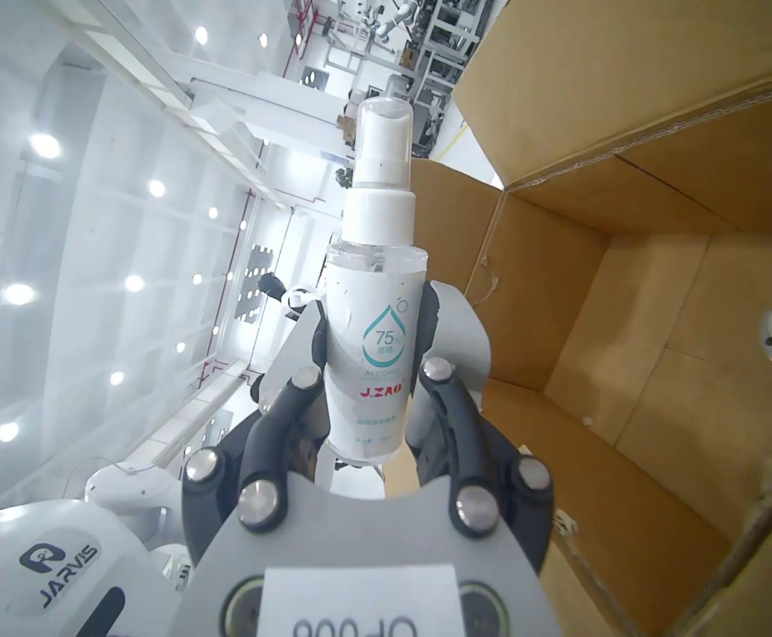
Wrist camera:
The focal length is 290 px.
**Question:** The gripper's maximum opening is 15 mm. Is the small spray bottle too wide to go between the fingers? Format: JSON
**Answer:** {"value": true}

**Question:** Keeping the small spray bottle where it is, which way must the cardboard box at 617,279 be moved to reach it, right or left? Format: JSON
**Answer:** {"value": "left"}

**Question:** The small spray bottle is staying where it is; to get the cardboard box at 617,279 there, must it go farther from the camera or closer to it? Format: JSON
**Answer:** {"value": "closer"}

